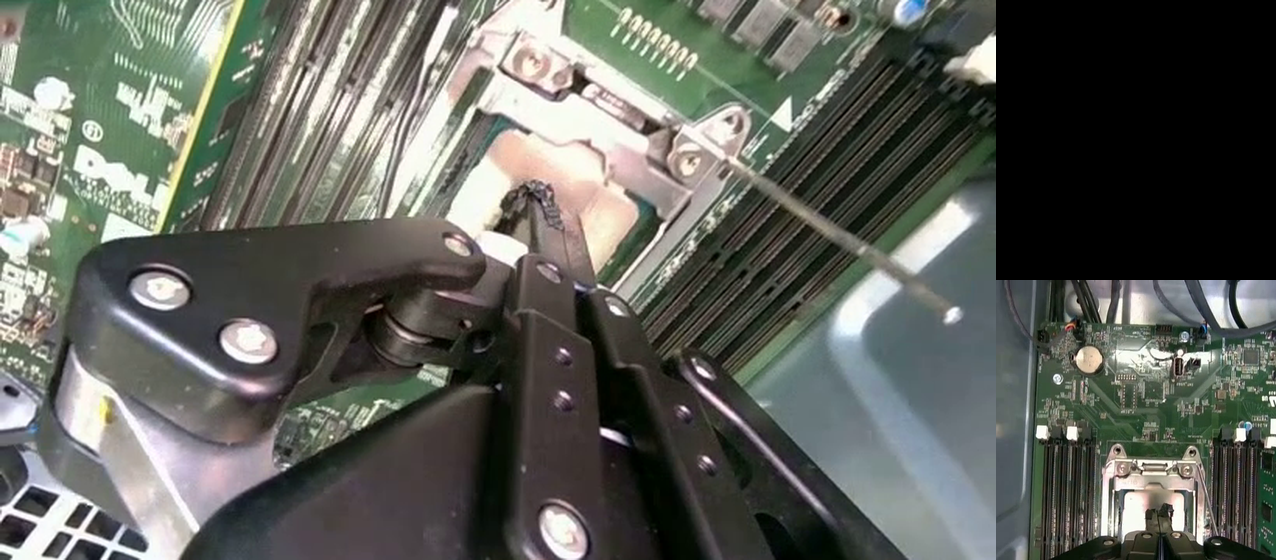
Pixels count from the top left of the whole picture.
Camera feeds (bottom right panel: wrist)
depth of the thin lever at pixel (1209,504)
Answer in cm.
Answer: Looks like 16.1 centimetres.
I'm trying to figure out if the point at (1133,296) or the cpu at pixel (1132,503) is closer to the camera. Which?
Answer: It's the cpu at pixel (1132,503).
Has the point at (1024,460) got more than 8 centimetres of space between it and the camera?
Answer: Yes
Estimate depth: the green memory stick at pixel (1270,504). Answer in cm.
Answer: Maybe 15.0 centimetres.
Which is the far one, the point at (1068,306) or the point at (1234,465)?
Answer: It's the point at (1068,306).
